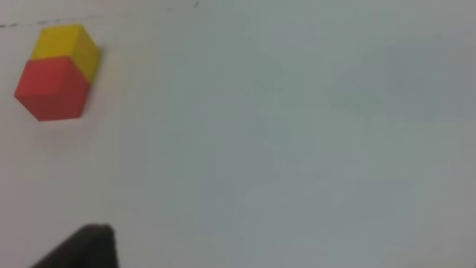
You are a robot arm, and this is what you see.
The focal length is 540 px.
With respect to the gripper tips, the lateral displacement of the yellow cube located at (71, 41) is 17.0 cm to the left.
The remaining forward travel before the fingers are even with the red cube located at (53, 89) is 32.6 cm.
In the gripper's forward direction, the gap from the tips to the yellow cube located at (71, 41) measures 37.0 cm.
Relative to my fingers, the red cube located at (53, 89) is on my left.
